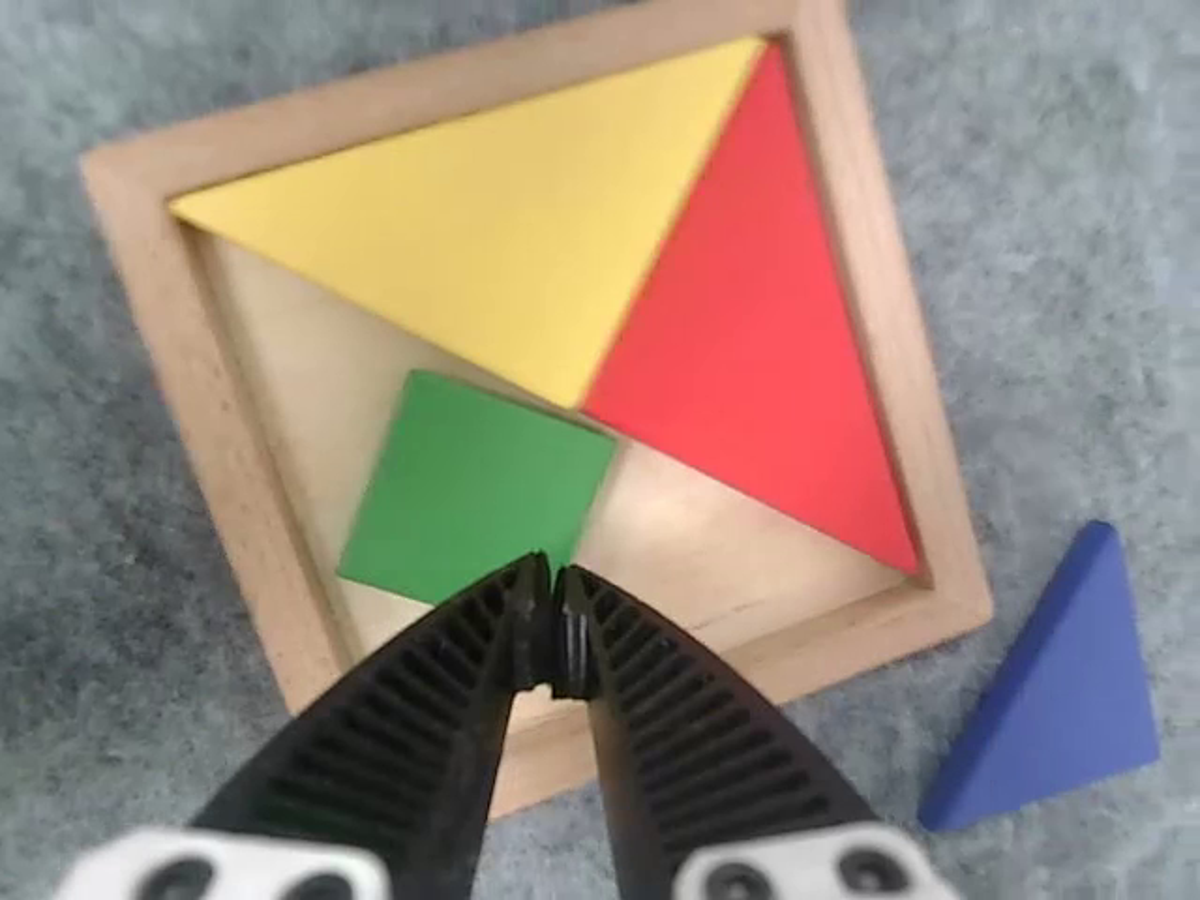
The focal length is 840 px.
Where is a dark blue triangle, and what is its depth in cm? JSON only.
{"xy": [1050, 694], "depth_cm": 16.1}
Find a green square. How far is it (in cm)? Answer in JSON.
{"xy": [479, 488], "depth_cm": 13.7}
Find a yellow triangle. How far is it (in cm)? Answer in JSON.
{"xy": [486, 209], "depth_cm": 13.4}
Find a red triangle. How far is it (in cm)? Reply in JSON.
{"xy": [750, 355], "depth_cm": 14.5}
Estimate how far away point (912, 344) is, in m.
0.150
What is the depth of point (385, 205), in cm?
13.1
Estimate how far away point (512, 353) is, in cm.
13.6
